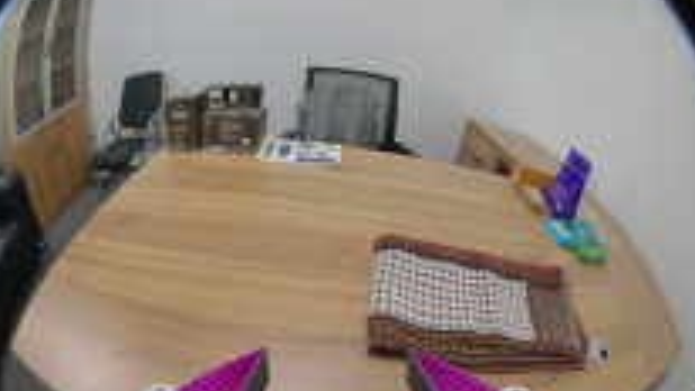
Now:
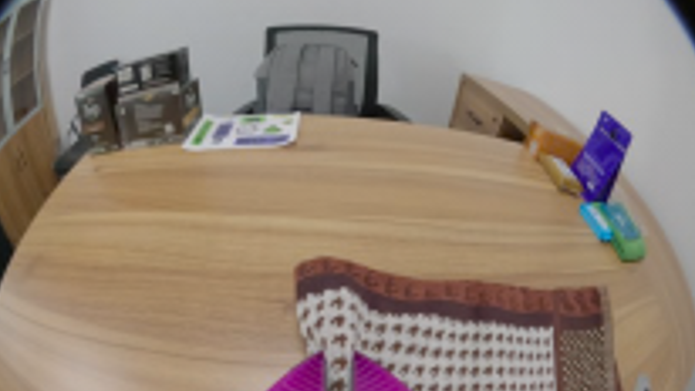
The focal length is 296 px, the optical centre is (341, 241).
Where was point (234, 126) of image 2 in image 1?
[293, 147]
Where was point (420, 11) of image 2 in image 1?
[436, 60]
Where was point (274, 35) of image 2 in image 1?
[313, 75]
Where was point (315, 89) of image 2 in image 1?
[346, 125]
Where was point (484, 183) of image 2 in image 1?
[469, 201]
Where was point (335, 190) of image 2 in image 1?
[369, 196]
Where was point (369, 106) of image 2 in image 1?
[388, 142]
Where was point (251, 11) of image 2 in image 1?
[289, 47]
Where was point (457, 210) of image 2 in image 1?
[448, 215]
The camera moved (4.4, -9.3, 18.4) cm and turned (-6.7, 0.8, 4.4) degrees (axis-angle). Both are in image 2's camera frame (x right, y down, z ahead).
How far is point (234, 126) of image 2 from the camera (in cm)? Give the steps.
In image 1: (293, 147)
Lens distortion: too large to triangulate
Depth ≈ 48.5 cm
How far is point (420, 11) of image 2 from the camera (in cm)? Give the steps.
In image 1: (436, 60)
Lens distortion: too large to triangulate
Depth ≈ 112.6 cm
